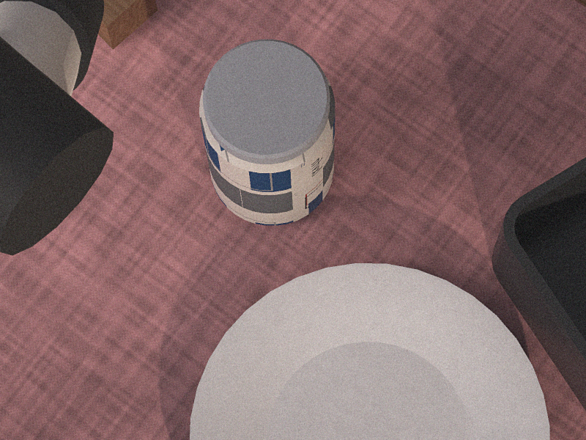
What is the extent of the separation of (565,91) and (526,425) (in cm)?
24.1

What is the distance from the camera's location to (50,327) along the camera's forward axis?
1.224 meters

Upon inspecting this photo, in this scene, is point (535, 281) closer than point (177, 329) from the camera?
Yes

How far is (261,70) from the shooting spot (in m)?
1.121

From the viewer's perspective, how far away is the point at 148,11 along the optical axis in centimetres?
127.5

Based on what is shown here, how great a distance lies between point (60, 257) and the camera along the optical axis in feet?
4.060

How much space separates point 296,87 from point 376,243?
0.536 feet

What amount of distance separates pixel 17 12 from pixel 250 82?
34.7cm

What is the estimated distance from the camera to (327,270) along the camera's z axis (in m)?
1.210

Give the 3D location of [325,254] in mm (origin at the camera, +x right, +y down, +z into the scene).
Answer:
(22, 24, 1235)

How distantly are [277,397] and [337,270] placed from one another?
0.304 ft

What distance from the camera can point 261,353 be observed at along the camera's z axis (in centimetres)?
120.4

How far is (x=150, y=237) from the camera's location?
1.240 metres

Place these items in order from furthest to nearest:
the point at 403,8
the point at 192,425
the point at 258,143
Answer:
the point at 403,8 > the point at 192,425 > the point at 258,143

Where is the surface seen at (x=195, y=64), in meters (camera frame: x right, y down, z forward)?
(-0.068, -0.109, 1.275)

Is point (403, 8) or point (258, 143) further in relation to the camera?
point (403, 8)

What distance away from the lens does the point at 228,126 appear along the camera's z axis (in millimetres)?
1111
